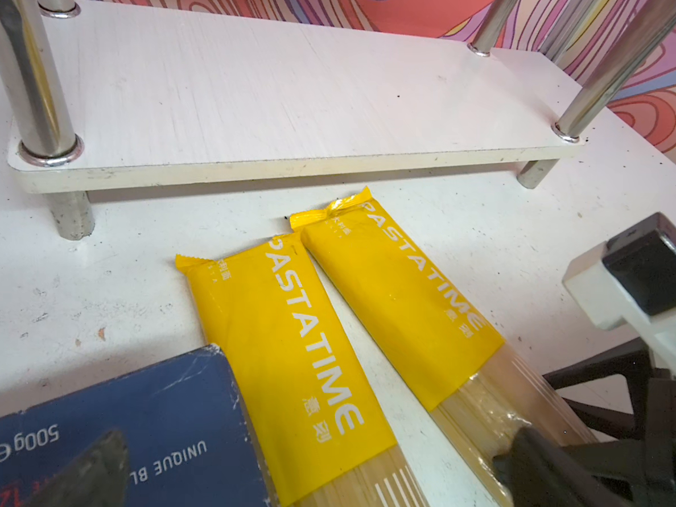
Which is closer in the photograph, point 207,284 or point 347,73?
point 207,284

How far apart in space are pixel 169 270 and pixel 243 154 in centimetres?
9.0

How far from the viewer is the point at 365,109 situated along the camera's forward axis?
1.072 ft

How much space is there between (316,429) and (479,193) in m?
0.310

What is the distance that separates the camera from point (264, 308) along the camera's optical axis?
0.764ft

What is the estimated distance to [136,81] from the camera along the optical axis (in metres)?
0.262

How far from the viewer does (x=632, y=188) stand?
536mm

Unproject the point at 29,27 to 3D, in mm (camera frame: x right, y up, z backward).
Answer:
(-134, 92, -155)

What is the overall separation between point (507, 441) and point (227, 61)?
0.326 metres

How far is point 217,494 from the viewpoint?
135mm

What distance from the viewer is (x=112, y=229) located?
0.263 meters

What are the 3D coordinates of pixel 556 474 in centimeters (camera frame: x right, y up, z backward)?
(4.4, -4.1, -8.1)

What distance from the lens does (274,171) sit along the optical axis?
0.263 m

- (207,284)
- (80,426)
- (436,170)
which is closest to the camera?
(80,426)

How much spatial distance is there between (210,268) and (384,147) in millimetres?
160

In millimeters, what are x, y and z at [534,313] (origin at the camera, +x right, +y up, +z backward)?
(167, -47, -339)

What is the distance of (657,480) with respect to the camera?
0.542ft

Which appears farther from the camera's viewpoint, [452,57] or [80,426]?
[452,57]

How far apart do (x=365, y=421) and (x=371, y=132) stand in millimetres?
202

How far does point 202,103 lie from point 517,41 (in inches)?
29.97

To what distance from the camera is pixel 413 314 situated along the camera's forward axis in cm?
26.4

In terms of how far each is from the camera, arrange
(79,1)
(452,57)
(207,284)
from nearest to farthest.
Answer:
(207,284) < (79,1) < (452,57)

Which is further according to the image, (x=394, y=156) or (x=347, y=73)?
(x=347, y=73)
